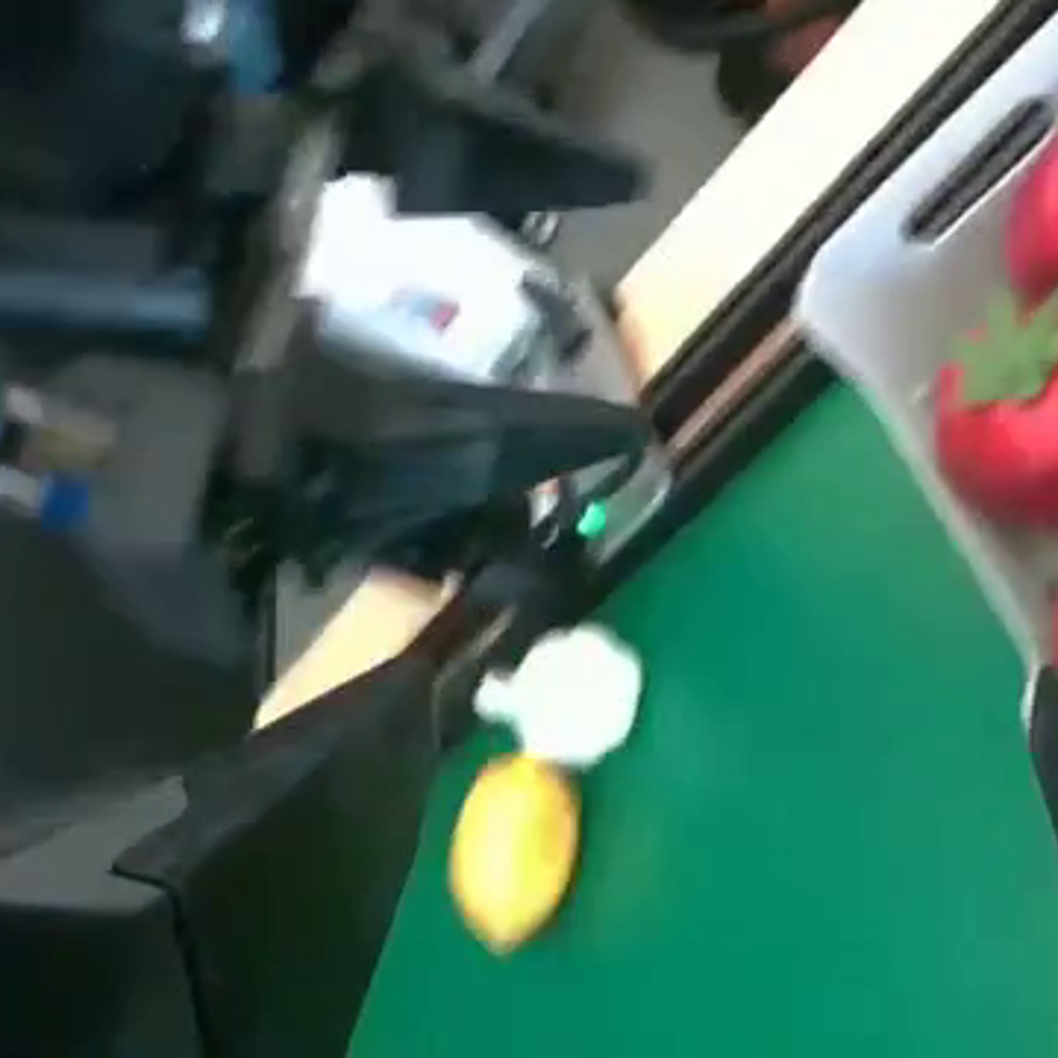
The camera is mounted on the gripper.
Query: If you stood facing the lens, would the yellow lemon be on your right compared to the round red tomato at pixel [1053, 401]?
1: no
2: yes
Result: 2
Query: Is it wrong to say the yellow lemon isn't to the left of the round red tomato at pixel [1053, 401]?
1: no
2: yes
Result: 2
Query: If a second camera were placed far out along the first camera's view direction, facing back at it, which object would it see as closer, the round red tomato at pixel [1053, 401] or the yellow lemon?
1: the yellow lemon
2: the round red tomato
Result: 1
